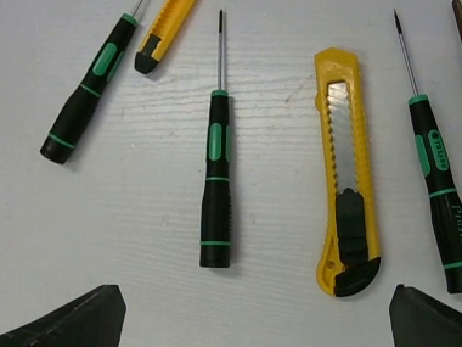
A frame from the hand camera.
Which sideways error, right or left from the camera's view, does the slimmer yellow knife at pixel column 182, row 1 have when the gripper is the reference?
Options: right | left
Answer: left
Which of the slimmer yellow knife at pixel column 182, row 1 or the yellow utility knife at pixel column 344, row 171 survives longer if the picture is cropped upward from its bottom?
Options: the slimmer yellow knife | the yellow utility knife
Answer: the slimmer yellow knife
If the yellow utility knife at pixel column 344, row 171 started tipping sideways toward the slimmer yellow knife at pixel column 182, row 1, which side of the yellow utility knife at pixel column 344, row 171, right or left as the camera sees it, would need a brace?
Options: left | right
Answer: left
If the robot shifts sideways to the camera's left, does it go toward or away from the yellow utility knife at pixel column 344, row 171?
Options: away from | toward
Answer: away from
